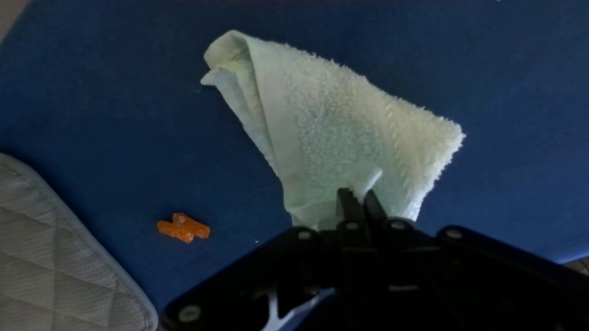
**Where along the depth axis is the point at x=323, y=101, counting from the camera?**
The distance between the lens and the point at x=323, y=101 is 7.3 in.

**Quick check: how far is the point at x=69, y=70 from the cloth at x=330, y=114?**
As the crow flies, the point at x=69, y=70 to the cloth at x=330, y=114 is 7.0 in.

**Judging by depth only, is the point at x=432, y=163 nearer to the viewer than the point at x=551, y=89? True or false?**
true

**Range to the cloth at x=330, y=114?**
The cloth at x=330, y=114 appears at a camera distance of 7.3 in.

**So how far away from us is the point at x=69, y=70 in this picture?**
The distance between the lens and the point at x=69, y=70 is 9.0 in.

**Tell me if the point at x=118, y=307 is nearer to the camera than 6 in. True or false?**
false

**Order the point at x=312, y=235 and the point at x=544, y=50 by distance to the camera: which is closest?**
Measured from the camera, the closer of the point at x=312, y=235 and the point at x=544, y=50 is the point at x=312, y=235.

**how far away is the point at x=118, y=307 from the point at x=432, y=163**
The distance from the point at x=432, y=163 to the point at x=118, y=307 is 11.8 in.

